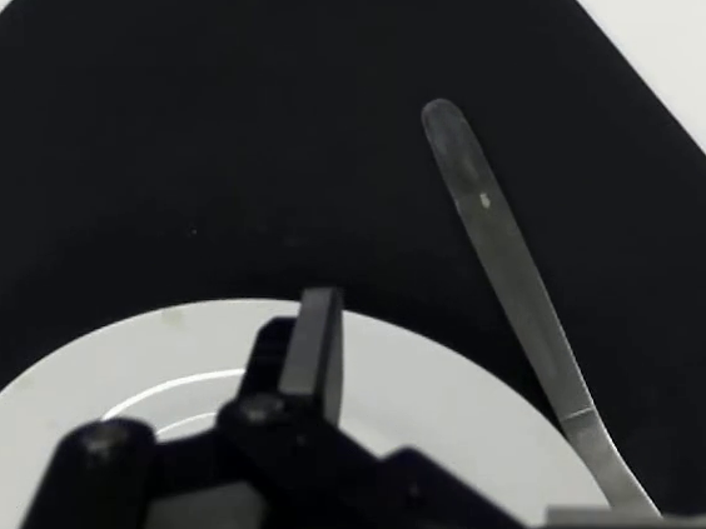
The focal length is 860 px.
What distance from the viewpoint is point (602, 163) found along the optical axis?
25.7cm

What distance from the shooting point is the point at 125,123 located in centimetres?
26.8

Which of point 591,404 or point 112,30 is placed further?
point 591,404

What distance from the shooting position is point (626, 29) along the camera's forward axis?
0.245 metres

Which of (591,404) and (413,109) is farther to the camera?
(591,404)

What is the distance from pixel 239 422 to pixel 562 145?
0.565 ft

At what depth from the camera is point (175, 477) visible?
0.110 meters

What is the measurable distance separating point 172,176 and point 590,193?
0.131 metres

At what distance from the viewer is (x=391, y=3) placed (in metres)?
0.248

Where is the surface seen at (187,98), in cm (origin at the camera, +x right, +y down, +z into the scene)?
(-5.0, -5.1, 26.3)

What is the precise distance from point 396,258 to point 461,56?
0.067 metres

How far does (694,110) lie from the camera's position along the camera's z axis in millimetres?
250

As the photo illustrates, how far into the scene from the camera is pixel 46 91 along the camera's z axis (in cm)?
26.7

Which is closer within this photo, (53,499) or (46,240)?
(53,499)

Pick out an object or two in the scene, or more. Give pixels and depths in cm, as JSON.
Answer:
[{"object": "metal knife", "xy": [510, 268], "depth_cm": 26.9}]

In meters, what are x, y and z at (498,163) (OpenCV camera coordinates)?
(0.045, -0.031, 0.261)

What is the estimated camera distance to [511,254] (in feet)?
0.879

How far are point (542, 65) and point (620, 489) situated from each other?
0.475 ft
